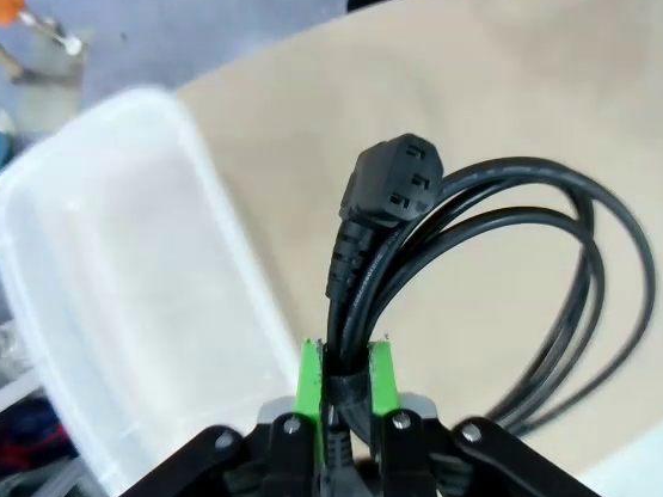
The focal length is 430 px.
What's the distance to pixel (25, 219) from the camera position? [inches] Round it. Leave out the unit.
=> 13
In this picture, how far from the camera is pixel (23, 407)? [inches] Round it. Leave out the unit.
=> 49
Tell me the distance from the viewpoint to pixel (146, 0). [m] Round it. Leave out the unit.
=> 1.24
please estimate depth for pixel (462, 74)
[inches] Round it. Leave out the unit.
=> 16
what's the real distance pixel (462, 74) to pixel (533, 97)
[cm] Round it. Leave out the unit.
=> 8
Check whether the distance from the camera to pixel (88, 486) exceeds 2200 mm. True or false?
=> False
